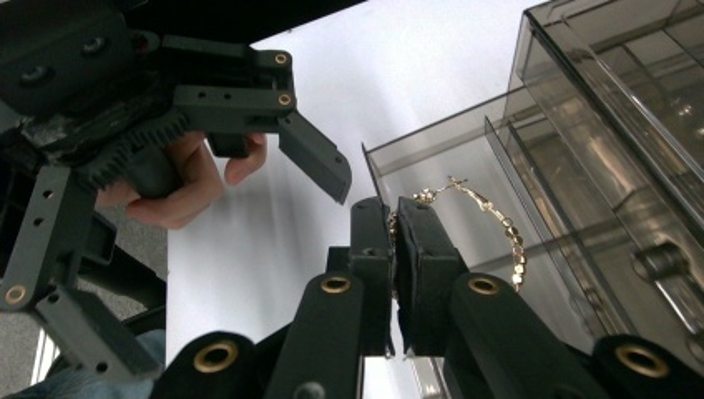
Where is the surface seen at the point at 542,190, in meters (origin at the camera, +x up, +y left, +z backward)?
(0.005, -0.102, -0.192)

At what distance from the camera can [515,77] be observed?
0.177 metres

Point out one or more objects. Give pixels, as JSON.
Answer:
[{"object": "gold beaded hoop", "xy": [502, 226]}]

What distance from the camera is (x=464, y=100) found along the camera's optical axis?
10.34 inches

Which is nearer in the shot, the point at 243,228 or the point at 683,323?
the point at 683,323

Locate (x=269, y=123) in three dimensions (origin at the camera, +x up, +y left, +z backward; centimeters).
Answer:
(3.3, 3.5, -15.7)

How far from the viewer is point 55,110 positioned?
13.3 cm

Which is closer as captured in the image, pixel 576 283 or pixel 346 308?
pixel 346 308

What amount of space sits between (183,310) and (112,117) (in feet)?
0.513

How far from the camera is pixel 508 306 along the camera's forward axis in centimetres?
6.2

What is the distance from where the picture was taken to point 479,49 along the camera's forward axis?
0.918 ft

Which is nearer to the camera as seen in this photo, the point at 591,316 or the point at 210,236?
the point at 591,316

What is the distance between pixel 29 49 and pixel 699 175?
21.0 cm

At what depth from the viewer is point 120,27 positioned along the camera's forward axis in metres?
0.136

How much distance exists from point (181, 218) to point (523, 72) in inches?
7.78

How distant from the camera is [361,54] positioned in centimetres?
31.0

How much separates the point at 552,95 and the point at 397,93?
14.4 centimetres

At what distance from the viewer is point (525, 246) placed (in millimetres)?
208
